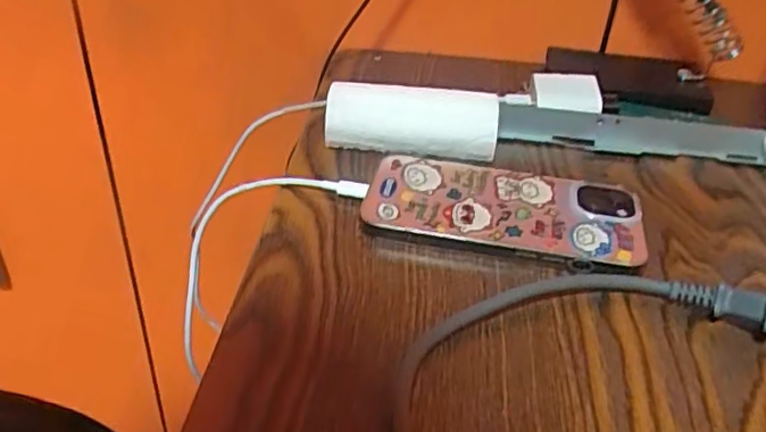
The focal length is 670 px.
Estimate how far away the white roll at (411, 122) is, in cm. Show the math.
Edge pixels: (324, 111), (498, 128)
True size parallel to the image plane ≈ 10.5 cm
Apparent size = √((498 − 324)² + (128 − 111)²) = 175 px
Depth = focal length × true size ÷ apparent size = 670 × 10.5 ÷ 175 = 40.2 cm
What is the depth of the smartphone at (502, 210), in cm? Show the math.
Edge pixels: (367, 189), (643, 230)
True size parallel to the image plane ≈ 14.6 cm
Apparent size = √((643 − 367)² + (230 − 189)²) = 279 px
Depth = focal length × true size ÷ apparent size = 670 × 14.6 ÷ 279 = 35.1 cm
